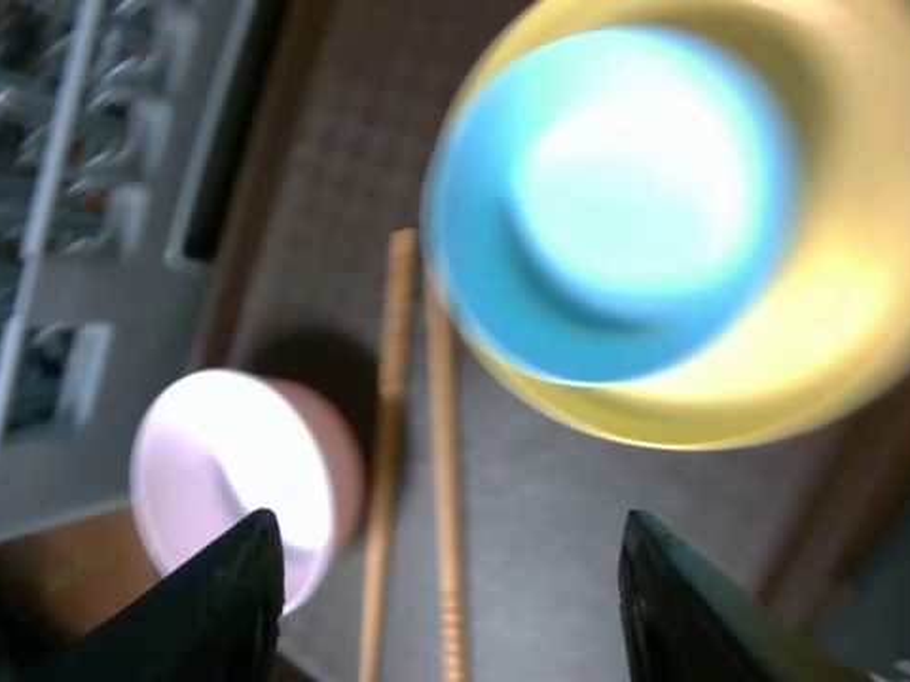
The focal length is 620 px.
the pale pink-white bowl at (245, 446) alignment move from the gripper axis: 109 mm left, 120 mm down
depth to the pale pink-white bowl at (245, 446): 333 mm
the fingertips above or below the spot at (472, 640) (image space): above
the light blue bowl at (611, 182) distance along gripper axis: 184 mm
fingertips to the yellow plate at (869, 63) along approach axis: 157 mm
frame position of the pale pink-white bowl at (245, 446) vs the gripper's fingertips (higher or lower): higher
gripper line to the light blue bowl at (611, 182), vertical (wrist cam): 25 mm up
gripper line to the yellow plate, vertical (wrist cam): 70 mm up
